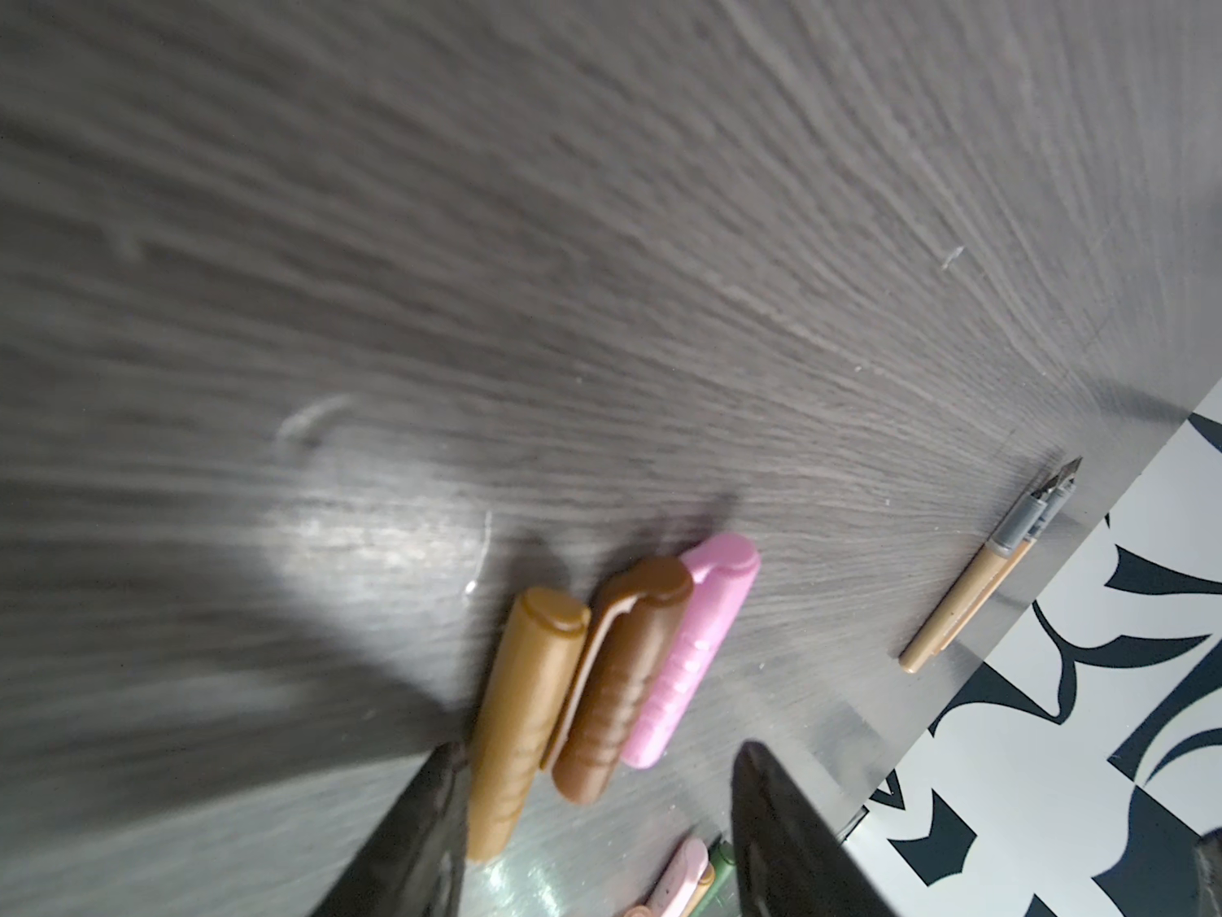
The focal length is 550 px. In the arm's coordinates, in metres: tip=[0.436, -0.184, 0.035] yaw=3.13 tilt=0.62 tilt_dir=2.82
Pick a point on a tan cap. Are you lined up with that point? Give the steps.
Tan cap: pixel (525, 718)
Where the gripper would land if lowered straight down: (561, 734)
Offset right in the image ≈ -0.007 m
Offset up in the image ≈ 0.013 m
Image right, in the arm's axes = (cos(yaw), sin(yaw)) = (cos(3.13), sin(3.13)) = (-1.000, 0.012)
Image up, in the arm's axes = (-sin(yaw), cos(yaw)) = (-0.012, -1.000)
Move = offset right * image right + offset up * image up = -0.007 * (-1.000, 0.012) + 0.013 * (-0.012, -1.000) = (0.007, -0.013) m
Target = tip + move = (0.436, -0.184) + (0.007, -0.013) = (0.443, -0.197) m
Distance to move = sqrt(0.007^2 + (-0.013)^2) = 0.015 m
Lined up (within 0.02 m)? 0.015 < 0.02, so yes
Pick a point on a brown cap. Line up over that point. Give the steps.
Brown cap: pixel (619, 676)
Where the gripper would land if lowered straight down: (561, 734)
Offset right in the image ≈ 0.013 m
Offset up in the image ≈ 0.005 m
Image right, in the arm's axes = (cos(yaw), sin(yaw)) = (cos(3.13), sin(3.13)) = (-1.000, 0.012)
Image up, in the arm's axes = (-sin(yaw), cos(yaw)) = (-0.012, -1.000)
Move = offset right * image right + offset up * image up = 0.013 * (-1.000, 0.012) + 0.005 * (-0.012, -1.000) = (-0.013, -0.005) m
Target = tip + move = (0.436, -0.184) + (-0.013, -0.005) = (0.423, -0.189) m
Distance to move = sqrt((-0.013)^2 + (-0.005)^2) = 0.014 m
Lined up before moving (within 0.02 m)? 0.014 < 0.02, so yes
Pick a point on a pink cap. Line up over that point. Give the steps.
Pink cap: pixel (691, 644)
Where the gripper would land if lowered straight down: (561, 734)
Offset right in the image ≈ 0.031 m
Offset up in the image ≈ 0.002 m
Image right, in the arm's axes = (cos(yaw), sin(yaw)) = (cos(3.13), sin(3.13)) = (-1.000, 0.012)
Image up, in the arm's axes = (-sin(yaw), cos(yaw)) = (-0.012, -1.000)
Move = offset right * image right + offset up * image up = 0.031 * (-1.000, 0.012) + 0.002 * (-0.012, -1.000) = (-0.031, -0.002) m
Target = tip + move = (0.436, -0.184) + (-0.031, -0.002) = (0.405, -0.186) m
Distance to move = sqrt((-0.031)^2 + (-0.002)^2) = 0.031 m
Lined up before moving (within 0.02 m)? 0.031 >= 0.02, so no
